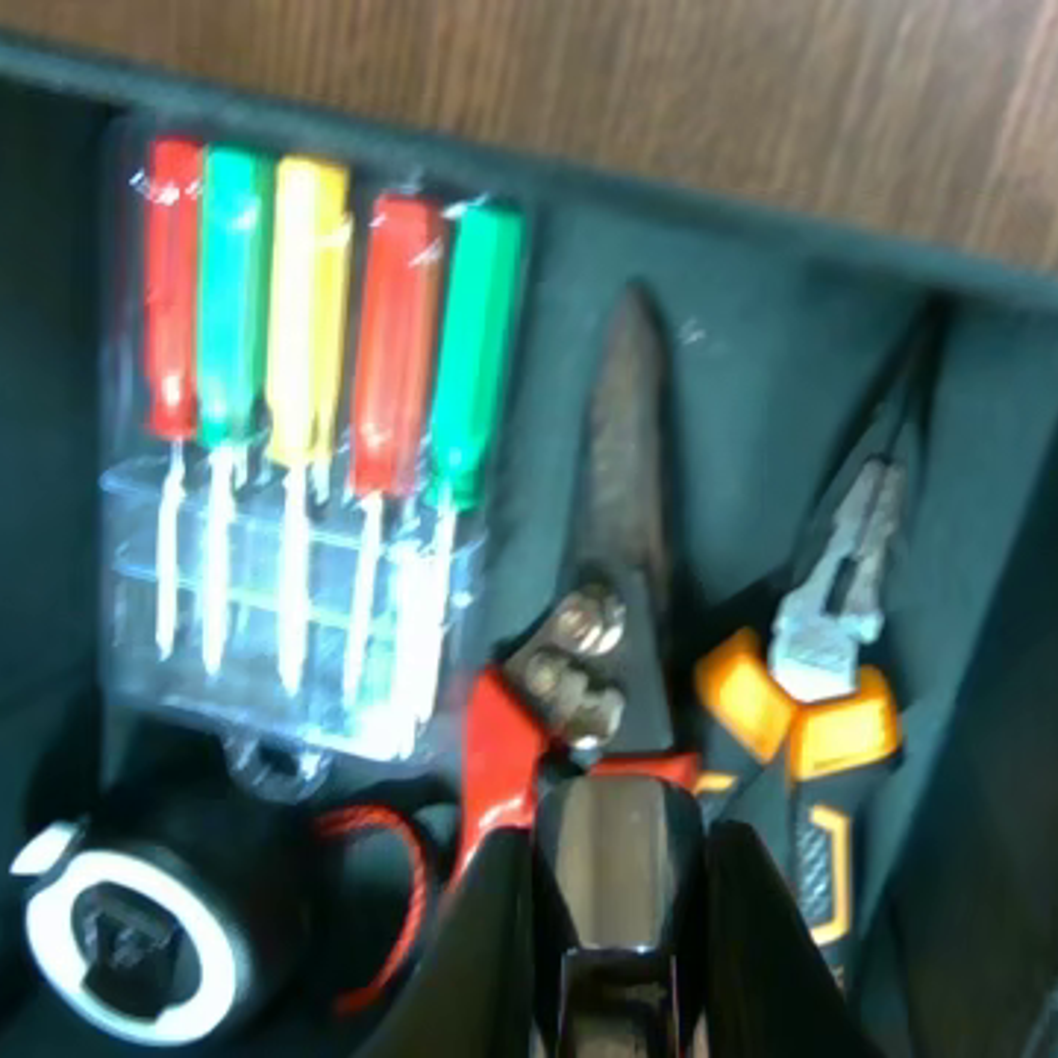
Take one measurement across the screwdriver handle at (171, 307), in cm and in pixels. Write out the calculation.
Actual size ≈ 5.3 cm
Edge pixels: (171, 139), (171, 439)
Apparent size = 439 − 139 = 300 px
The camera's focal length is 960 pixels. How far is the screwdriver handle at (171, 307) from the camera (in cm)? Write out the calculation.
Depth = focal length × actual size / apparent size = 960 × 5.3 / 300 = 17.0 cm
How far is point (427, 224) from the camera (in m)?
0.157
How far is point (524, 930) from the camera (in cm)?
7.2
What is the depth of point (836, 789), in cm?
16.4
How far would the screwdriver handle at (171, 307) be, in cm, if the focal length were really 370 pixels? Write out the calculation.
Depth = focal length × actual size / apparent size = 370 × 5.3 / 300 = 6.5 cm
